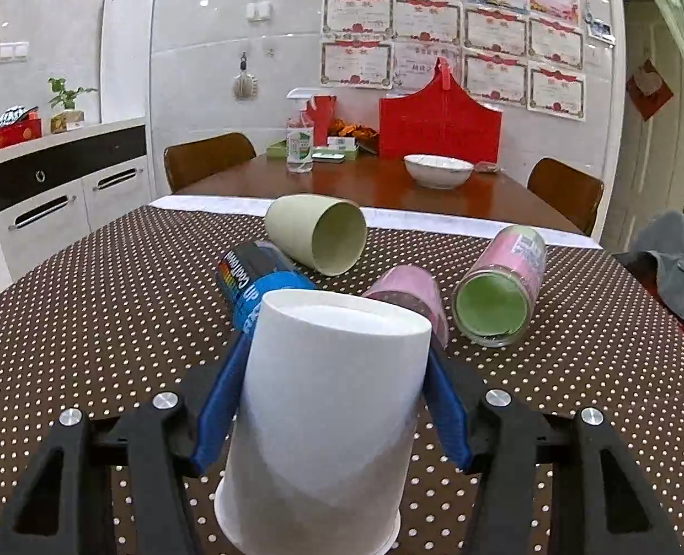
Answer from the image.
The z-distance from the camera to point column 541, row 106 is 105.8 centimetres.
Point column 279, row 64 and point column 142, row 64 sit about 72.2 centimetres from each other.
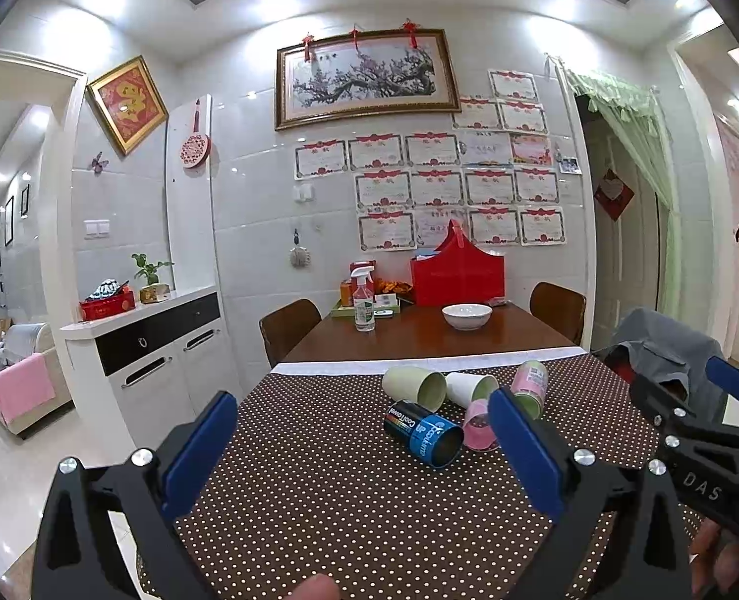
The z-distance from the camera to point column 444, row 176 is 140.0 centimetres.
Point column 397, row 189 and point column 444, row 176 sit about 24.9 centimetres from each other.
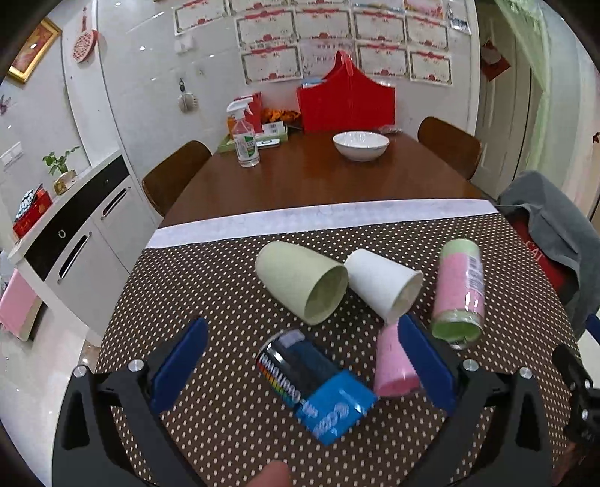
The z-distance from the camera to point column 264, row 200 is 51.2 centimetres.
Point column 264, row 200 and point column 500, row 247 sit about 51.8 centimetres from each other.
